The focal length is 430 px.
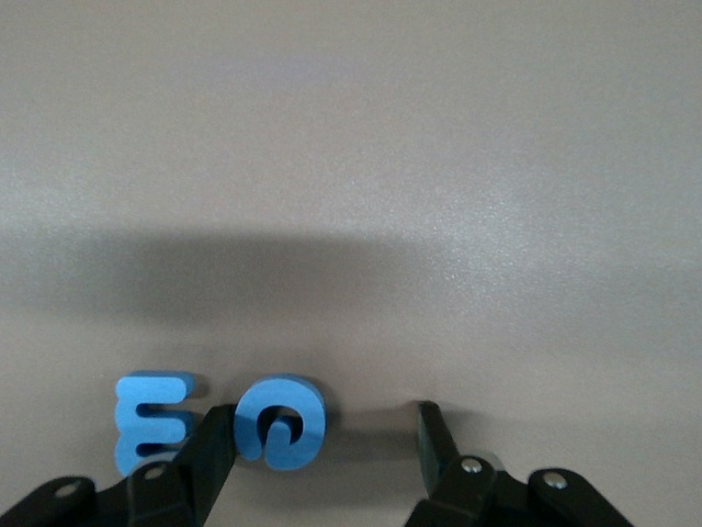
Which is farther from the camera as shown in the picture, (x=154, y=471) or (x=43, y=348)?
(x=43, y=348)

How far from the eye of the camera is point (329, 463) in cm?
15.1

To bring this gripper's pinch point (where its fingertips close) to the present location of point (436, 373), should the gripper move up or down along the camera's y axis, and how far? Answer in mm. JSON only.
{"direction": "up", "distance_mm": 21}

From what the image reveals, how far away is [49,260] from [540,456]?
0.617 feet

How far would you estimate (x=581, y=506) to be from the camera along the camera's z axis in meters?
0.093

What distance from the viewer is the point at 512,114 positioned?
0.149 m

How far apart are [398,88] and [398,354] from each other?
9.3 centimetres

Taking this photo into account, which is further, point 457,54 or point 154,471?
point 457,54

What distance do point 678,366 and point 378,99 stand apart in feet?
0.469

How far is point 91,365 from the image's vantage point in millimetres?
150

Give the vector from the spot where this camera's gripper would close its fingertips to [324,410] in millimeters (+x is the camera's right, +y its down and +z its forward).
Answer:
(1, -10, -19)

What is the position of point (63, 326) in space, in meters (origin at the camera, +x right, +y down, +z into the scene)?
(-0.103, 0.022, 0.150)

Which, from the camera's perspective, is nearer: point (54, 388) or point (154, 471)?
point (154, 471)

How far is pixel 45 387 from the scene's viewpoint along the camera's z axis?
0.493 ft

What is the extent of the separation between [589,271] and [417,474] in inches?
3.74

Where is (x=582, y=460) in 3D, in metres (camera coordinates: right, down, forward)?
(0.083, 0.070, 0.151)

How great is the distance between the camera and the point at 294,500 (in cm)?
15.1

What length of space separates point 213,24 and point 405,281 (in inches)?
4.43

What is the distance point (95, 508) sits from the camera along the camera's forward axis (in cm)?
10.3

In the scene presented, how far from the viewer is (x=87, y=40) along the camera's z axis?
147mm

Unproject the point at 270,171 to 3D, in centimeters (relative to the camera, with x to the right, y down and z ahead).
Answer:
(-2.9, -3.3, 14.9)

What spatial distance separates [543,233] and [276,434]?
11.5 centimetres

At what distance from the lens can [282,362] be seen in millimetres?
150

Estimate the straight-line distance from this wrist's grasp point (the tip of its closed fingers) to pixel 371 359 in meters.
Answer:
0.034

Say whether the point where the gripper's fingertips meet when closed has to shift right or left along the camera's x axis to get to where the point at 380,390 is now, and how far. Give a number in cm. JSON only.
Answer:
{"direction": "right", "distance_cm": 2.0}
